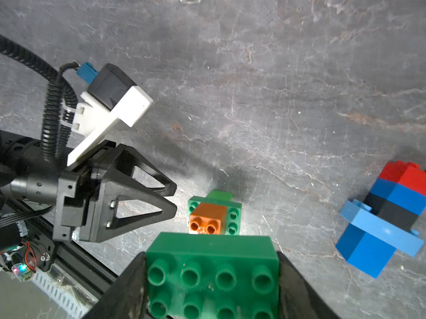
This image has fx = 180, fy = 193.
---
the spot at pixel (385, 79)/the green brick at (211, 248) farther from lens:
the spot at pixel (385, 79)
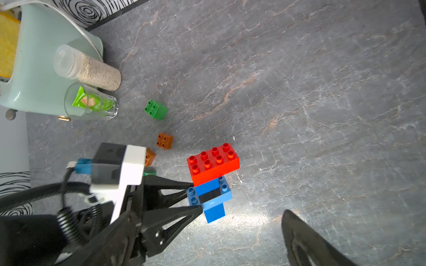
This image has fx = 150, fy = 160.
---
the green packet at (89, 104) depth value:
35.2 cm
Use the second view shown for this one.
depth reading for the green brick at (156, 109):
34.9 cm
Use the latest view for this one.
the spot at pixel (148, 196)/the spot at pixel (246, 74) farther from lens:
the spot at pixel (246, 74)
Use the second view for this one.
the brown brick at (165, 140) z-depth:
35.8 cm
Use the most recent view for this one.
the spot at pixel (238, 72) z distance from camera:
33.2 cm
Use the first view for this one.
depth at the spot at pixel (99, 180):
16.5 cm
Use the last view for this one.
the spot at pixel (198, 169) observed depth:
19.3 cm
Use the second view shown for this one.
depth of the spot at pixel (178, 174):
37.2 cm
